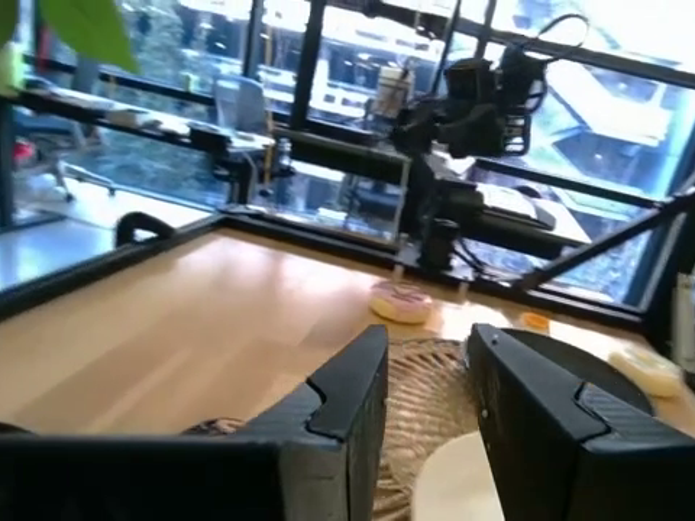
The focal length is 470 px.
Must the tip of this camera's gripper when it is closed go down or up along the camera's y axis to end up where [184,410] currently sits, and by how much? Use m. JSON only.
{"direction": "down", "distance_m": 0.094}

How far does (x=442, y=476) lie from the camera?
1.026 ft

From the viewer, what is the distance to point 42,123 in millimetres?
3098

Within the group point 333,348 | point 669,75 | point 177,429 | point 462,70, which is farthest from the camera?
point 669,75

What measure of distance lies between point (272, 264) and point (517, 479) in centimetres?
64.0

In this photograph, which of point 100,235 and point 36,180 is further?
point 36,180

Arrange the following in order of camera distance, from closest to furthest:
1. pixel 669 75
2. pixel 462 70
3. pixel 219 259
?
pixel 462 70 < pixel 219 259 < pixel 669 75

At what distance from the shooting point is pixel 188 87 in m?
3.454

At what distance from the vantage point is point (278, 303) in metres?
0.580

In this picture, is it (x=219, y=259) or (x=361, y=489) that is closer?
(x=361, y=489)

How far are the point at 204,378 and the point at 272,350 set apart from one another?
0.080 m

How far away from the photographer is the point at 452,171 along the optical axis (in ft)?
2.478

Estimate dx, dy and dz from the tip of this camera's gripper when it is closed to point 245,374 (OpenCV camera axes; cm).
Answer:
(-11.0, 8.2, 32.0)

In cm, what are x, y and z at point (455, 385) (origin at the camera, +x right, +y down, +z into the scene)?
(10.8, 12.5, 45.7)

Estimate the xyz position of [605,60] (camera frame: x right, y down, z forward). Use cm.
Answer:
(173.0, -134.6, 299.0)

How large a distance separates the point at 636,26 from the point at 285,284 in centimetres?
338.6

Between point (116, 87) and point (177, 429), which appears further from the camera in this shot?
point (116, 87)

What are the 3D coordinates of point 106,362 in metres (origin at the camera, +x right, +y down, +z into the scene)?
(-0.200, 0.085, 0.408)

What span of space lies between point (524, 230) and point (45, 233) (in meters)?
2.895

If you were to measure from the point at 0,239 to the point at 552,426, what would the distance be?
10.927 feet

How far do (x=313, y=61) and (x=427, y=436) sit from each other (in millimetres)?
985

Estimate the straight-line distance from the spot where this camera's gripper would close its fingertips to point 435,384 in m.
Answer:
0.367

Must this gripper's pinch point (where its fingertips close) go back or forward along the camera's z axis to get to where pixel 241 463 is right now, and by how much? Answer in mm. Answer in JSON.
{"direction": "back", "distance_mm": 73}

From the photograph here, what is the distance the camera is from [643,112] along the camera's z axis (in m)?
3.036

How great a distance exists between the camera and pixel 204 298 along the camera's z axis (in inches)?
21.94

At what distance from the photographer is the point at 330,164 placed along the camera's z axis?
46.34 inches

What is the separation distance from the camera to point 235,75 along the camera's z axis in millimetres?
3289
